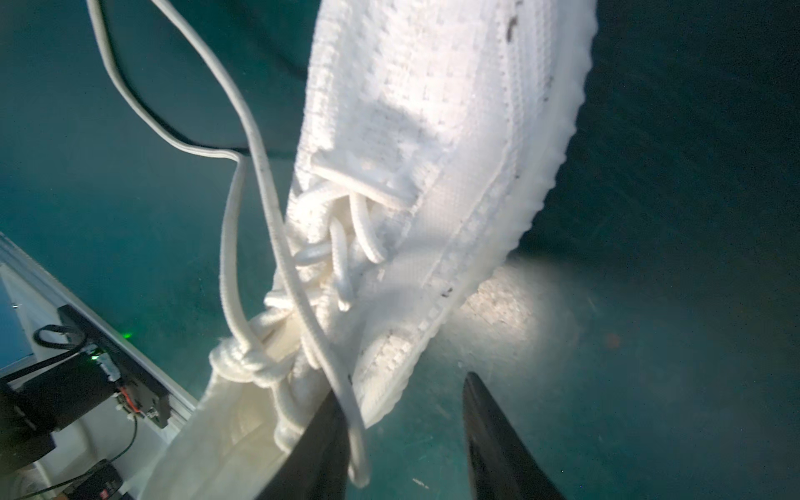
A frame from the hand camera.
### Specify the displacement of the fingertips to the knot at (251,363), resolved along the gripper's left-right, up-down and forward-back axes. I need it in millimeters. Return JSON. Positive means right and down and forward.
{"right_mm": -47, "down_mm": -13, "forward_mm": 0}

### Tell me how much farther the gripper must advance to line up with the green light at (96,357). I need it in millimeters. Return JSON.
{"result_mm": 175}

### How far do the fingertips need to slide left or right to match up with the green light at (96,357) in millimeters? Return JSON. Count right as positive.
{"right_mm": -359}

